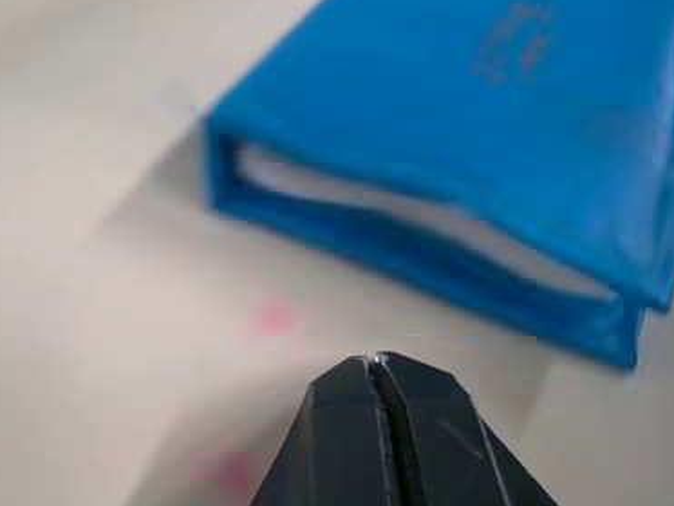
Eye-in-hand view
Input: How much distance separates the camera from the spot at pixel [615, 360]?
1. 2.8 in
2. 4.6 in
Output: 2. 4.6 in
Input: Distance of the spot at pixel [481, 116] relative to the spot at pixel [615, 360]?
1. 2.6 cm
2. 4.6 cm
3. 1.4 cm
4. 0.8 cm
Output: 2. 4.6 cm
